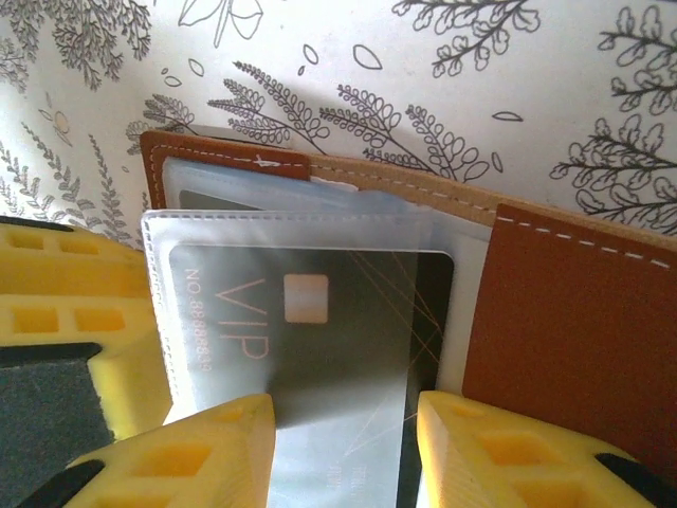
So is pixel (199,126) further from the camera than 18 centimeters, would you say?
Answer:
No.
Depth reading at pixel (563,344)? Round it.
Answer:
Approximately 7 centimeters.
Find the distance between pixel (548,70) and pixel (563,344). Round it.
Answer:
Approximately 5 centimeters.
